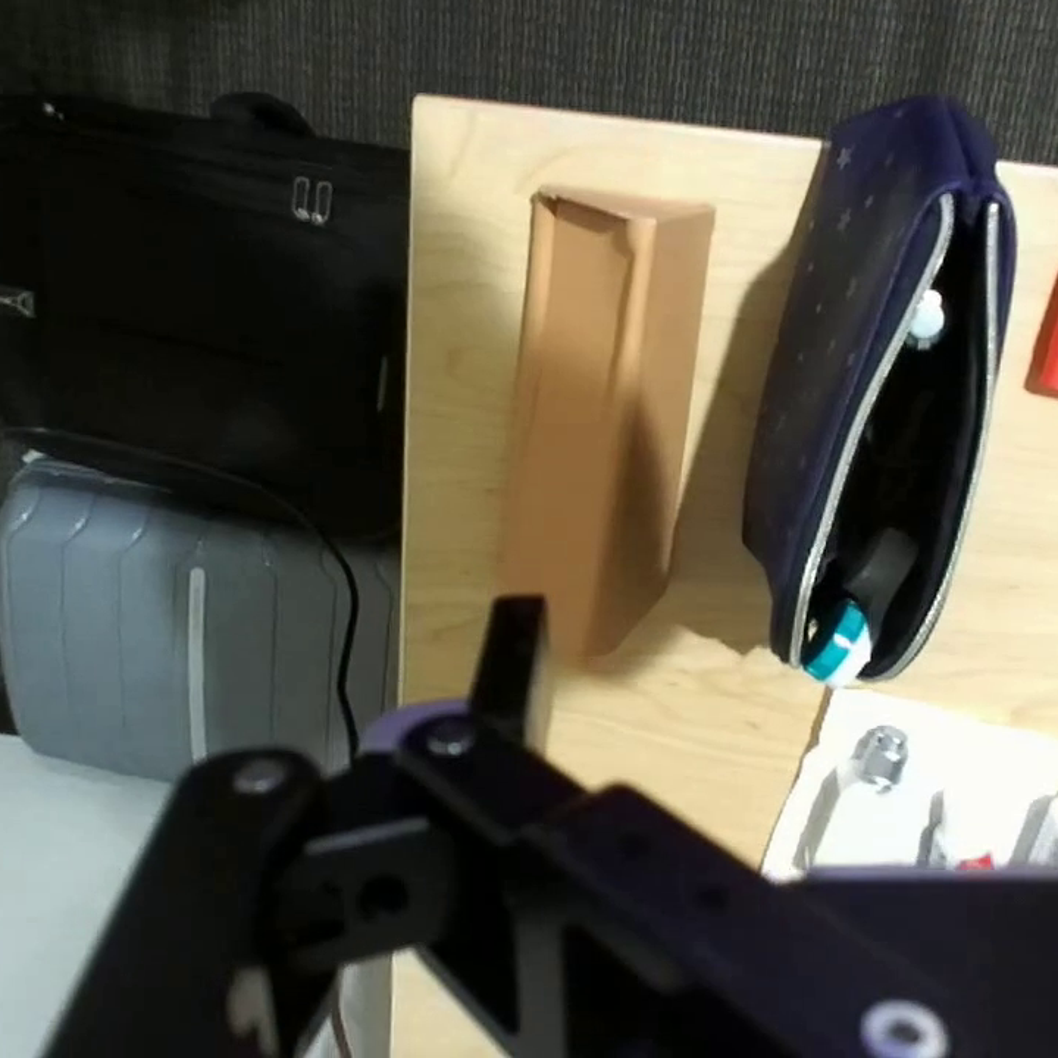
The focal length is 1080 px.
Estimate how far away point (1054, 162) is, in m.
1.10
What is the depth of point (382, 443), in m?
1.00
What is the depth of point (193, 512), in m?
1.10
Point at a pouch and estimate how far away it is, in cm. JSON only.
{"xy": [816, 381], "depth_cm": 33.7}
